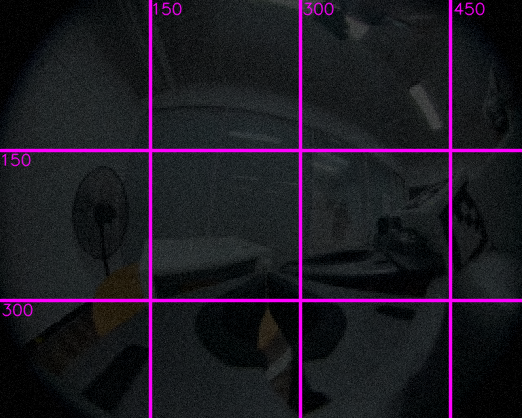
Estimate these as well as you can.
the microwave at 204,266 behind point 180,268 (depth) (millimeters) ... 42
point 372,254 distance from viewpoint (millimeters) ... 92
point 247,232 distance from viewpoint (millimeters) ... 1170
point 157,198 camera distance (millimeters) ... 1003
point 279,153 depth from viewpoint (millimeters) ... 1259
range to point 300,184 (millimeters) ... 1299
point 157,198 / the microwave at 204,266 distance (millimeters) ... 1176
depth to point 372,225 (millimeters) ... 1556
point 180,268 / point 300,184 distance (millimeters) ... 1293
